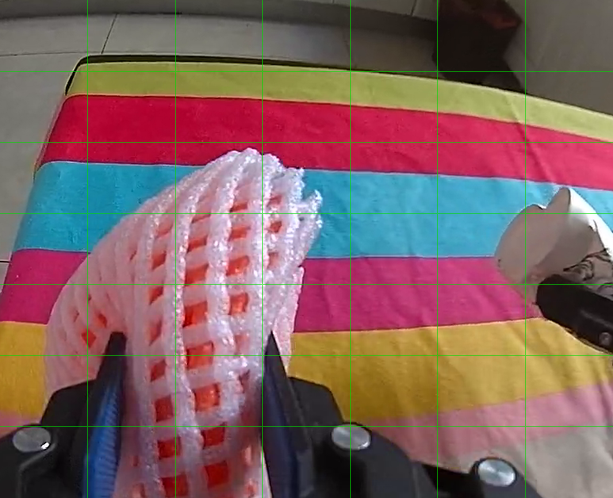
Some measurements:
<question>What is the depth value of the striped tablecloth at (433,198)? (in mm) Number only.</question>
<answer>306</answer>
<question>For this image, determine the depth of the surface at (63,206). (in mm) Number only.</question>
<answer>247</answer>
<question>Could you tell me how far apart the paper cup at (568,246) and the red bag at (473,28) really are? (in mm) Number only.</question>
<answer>1453</answer>
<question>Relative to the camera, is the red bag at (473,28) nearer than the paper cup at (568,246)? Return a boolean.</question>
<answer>false</answer>
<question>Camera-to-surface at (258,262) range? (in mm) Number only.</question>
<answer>106</answer>
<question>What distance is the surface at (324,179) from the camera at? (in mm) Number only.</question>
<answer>296</answer>
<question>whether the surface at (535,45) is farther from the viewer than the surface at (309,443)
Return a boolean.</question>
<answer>true</answer>
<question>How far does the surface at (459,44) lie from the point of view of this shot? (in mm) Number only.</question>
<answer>1458</answer>
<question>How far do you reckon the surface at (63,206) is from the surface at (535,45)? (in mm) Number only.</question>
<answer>1547</answer>
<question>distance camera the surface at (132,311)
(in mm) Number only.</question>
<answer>99</answer>
